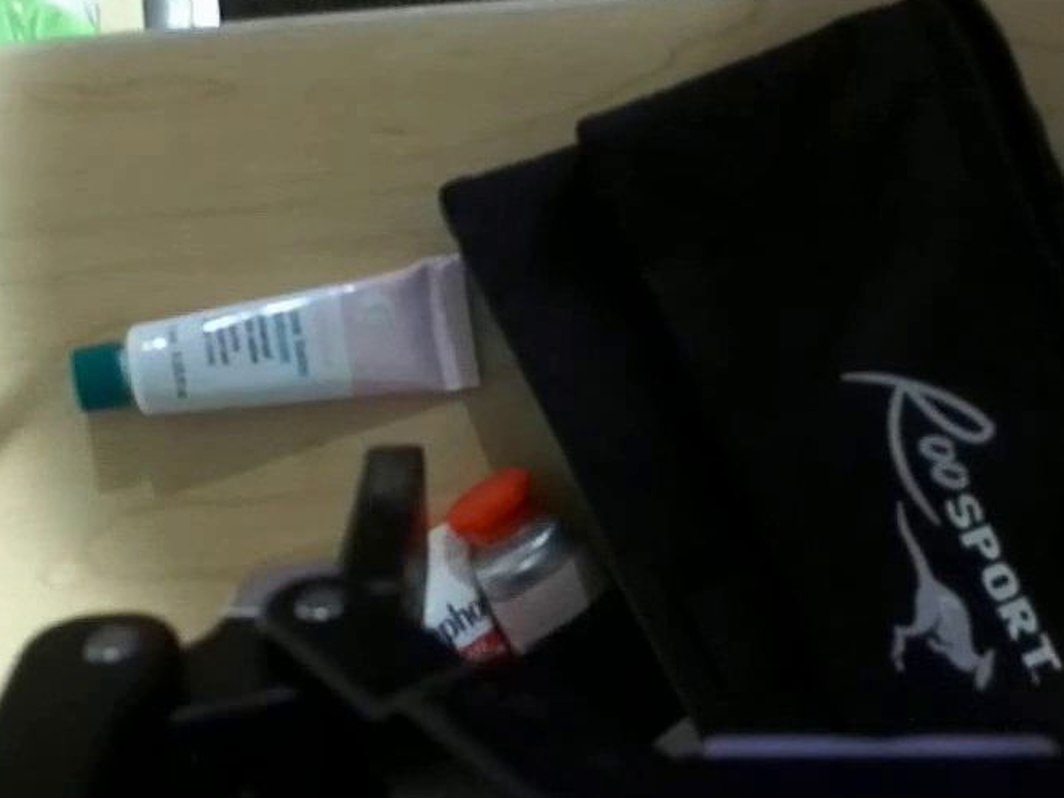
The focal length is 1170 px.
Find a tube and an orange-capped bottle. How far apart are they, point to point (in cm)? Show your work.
Tube: at (282, 343), depth ≈ 20.3 cm
Orange-capped bottle: at (530, 571), depth ≈ 20.3 cm
Gap in the image plane ≈ 5.8 cm
Depth gap = 20.3 - 20.3 = 0.0 cm
Distance = sqrt(gap in the image plane^2 + depth gap^2) = sqrt(5.8^2 + 0.0^2) = 5.8 cm
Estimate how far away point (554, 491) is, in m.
0.217
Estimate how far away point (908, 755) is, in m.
0.097
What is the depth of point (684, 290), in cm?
19.3
